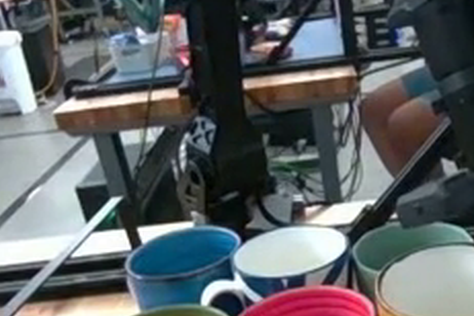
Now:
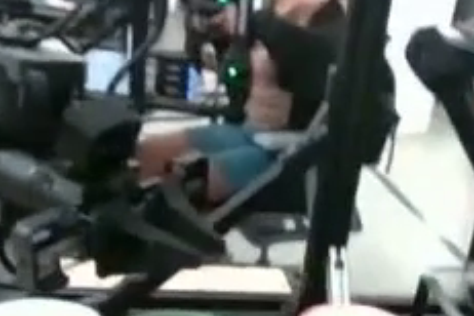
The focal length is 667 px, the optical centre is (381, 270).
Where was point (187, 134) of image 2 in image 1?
[404, 78]
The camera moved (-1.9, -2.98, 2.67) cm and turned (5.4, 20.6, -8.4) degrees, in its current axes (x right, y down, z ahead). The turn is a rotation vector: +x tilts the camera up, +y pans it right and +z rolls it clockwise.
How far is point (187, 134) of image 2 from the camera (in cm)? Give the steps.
Match in image 1: (404, 78)
Lens distortion: small
Without the rotation = (404, 78) rotated by (-5.4, -20.6, 8.4) degrees = (184, 125)
Disparity in y = 125 - 134 = -9 px, too small to triangulate
Depth by eye ≈ 228.6 cm
